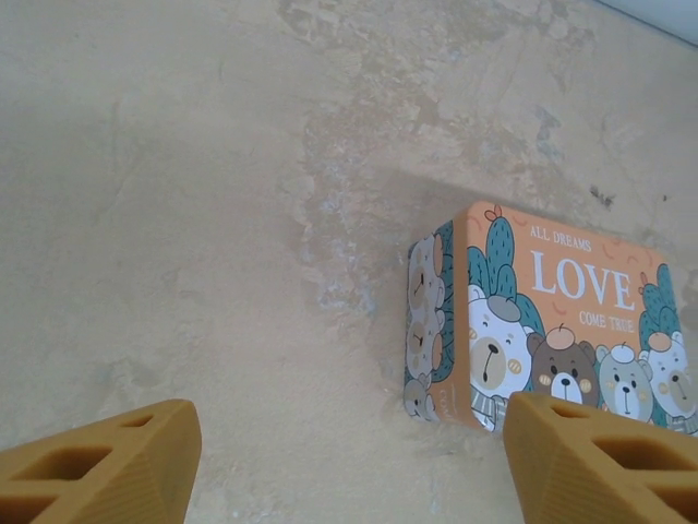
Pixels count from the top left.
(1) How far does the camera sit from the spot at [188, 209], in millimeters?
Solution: 261 mm
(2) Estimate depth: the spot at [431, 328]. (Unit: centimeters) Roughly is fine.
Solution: 26 cm
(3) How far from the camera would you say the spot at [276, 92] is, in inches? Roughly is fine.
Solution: 12 in
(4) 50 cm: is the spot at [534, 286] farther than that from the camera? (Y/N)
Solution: N
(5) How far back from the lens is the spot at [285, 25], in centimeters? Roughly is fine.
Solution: 33 cm
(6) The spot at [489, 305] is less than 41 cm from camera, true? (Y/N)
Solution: Y
